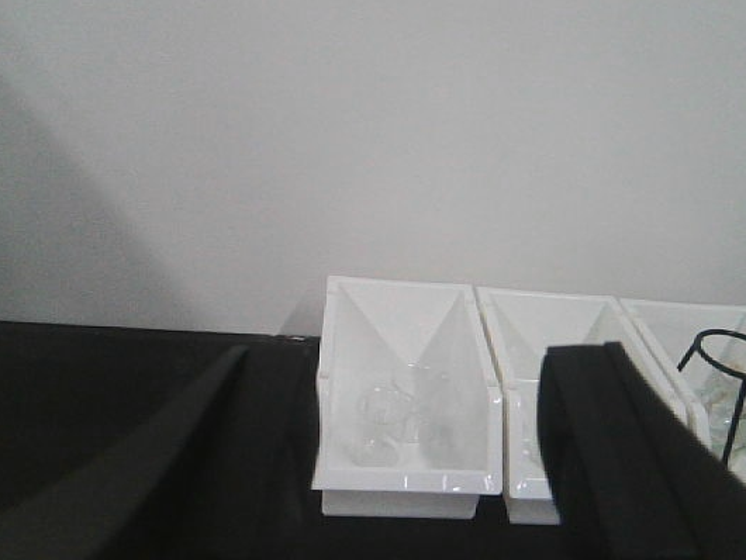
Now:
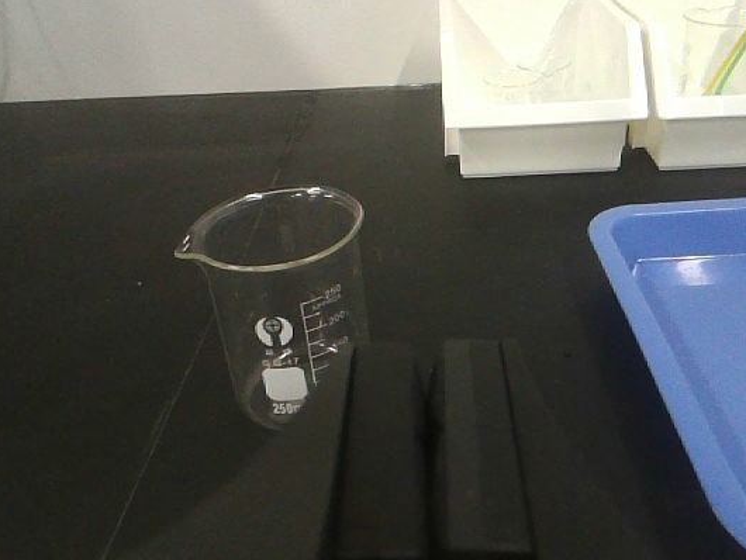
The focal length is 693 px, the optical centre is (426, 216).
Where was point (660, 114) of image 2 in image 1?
[511, 492]
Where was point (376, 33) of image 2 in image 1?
[264, 289]
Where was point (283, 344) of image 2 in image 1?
out of view
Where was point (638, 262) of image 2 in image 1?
out of view
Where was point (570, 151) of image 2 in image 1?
[428, 504]
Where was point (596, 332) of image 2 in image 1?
out of view
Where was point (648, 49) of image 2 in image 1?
[506, 421]
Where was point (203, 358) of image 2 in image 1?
out of view
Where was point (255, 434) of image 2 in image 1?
out of view
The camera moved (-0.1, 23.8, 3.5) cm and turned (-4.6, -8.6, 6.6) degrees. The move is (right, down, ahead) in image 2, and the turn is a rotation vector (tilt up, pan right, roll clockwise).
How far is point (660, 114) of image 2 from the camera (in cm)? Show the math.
Match in image 1: (511, 492)
Lens distortion: small
Corrected for the turn = (511, 492) rotated by (4.6, 8.6, -6.6) degrees = (644, 420)
Parallax in y = 420 - 114 = 306 px
Pixels from centre = 420 - 216 = 204 px
Depth = (focal length * move down - pixels from centre * move ahead) / parallax = (693 * 23.8 - 204 * 3.5) / 306 = (16493.4 - 714) / 306 = 15779.4 / 306 = 51.6 cm
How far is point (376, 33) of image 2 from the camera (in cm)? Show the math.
Match in image 1: (264, 289)
Lens distortion: small
Corrected for the turn = (264, 289) rotated by (4.6, 8.6, -6.6) degrees = (377, 244)
Parallax in y = 244 - 33 = 211 px
Pixels from centre = 244 - 216 = 28 px
Depth = (focal length * move down - pixels from centre * move ahead) / parallax = (693 * 23.8 - 28 * 3.5) / 211 = (16493.4 - 98) / 211 = 16395.4 / 211 = 77.7 cm
